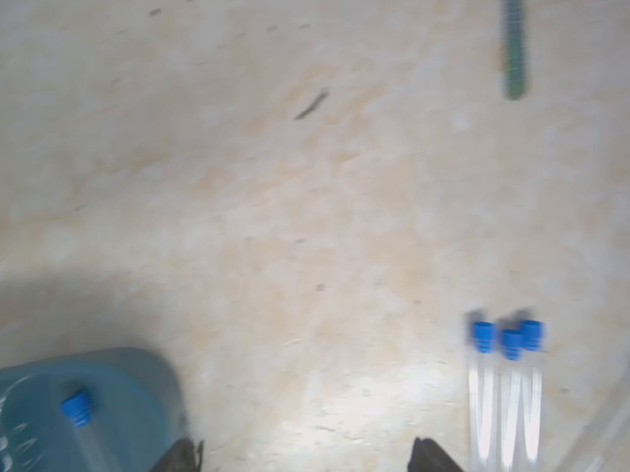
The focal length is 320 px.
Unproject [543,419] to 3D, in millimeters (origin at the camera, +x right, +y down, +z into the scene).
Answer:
(184, 140, 259)

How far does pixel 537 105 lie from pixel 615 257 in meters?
0.128

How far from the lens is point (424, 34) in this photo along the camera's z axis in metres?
0.248

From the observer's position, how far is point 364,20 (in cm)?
24.3

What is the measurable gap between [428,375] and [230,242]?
0.179 metres

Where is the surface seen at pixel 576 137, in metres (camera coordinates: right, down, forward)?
(0.196, -0.069, 0.263)

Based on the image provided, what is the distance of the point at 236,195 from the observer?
229mm

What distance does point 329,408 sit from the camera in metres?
0.236

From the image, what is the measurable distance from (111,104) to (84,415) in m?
0.204

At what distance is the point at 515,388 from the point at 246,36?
1.049ft

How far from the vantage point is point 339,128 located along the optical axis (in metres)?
0.239

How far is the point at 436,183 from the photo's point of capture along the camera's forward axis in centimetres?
24.9

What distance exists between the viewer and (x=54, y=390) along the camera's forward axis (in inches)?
8.14

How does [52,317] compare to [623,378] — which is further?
[623,378]

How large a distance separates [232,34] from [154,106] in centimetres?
7.1

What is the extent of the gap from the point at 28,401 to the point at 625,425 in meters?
0.467

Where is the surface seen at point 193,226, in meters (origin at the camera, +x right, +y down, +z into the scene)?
(-0.087, -0.005, 0.224)

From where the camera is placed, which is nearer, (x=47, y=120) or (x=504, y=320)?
(x=47, y=120)

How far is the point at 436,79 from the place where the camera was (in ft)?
0.817

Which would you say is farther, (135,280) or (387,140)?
(387,140)

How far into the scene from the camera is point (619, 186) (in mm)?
268
